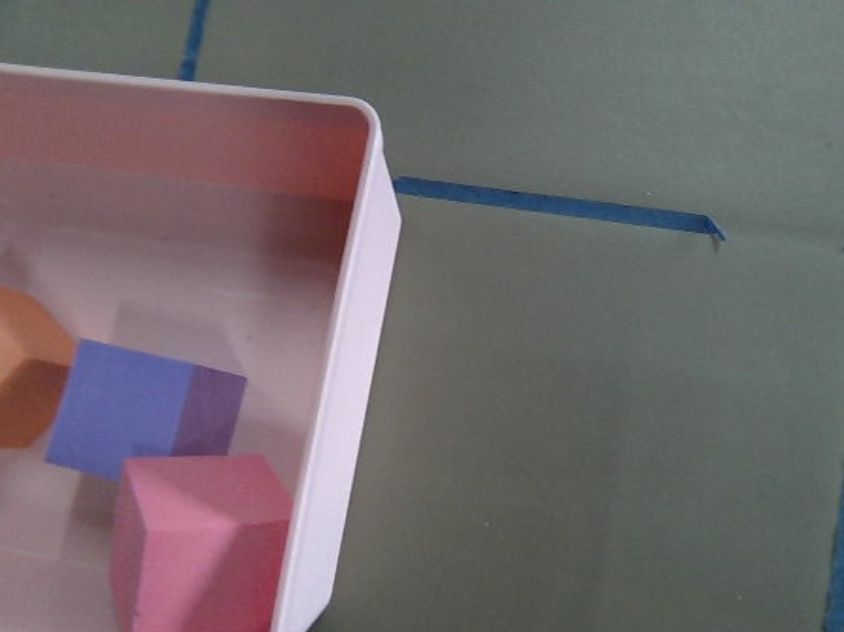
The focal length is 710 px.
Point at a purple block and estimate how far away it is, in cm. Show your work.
Position in the image: (131, 402)
Edges: (62, 399), (230, 441)
Apparent size = sqrt((230 - 62)**2 + (441 - 399)**2) = 173 px
Physical size ~ 8.2 cm
Distance = focal length * physical size / apparent size = 710 * 8.2 / 173 = 33.7 cm
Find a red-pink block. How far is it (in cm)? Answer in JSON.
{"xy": [203, 522], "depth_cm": 27.9}
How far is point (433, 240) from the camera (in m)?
0.390
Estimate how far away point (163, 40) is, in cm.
42.3
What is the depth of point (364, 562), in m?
0.372
